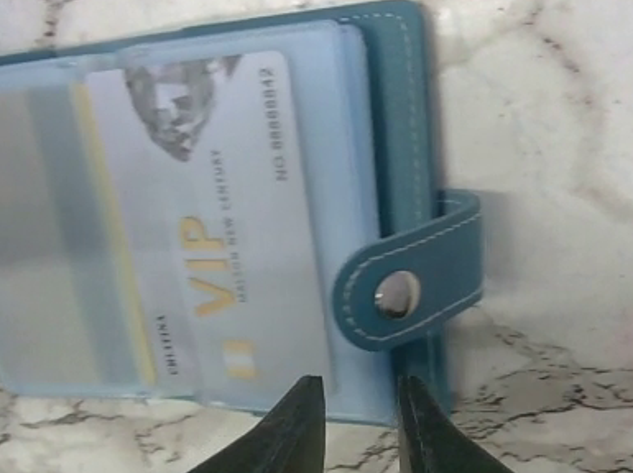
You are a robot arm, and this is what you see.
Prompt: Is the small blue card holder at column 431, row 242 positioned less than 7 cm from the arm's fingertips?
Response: yes

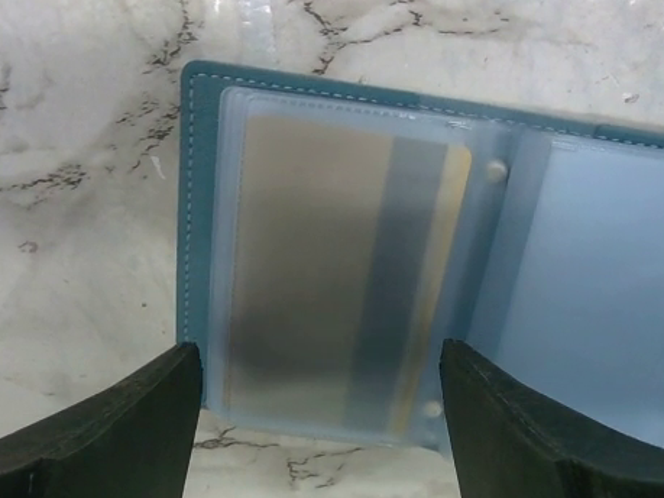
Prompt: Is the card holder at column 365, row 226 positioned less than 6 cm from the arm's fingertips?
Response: yes

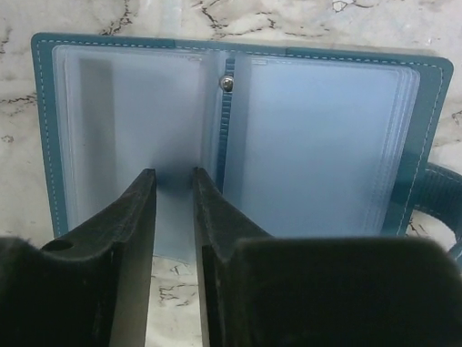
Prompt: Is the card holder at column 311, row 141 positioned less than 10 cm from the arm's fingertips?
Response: yes

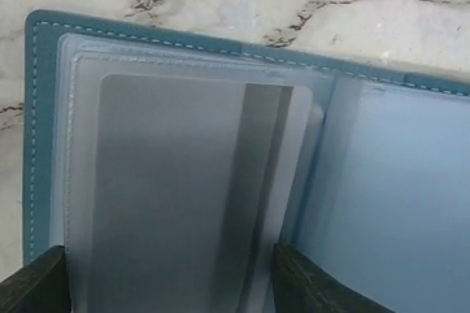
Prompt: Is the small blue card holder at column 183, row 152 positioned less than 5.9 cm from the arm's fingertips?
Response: yes

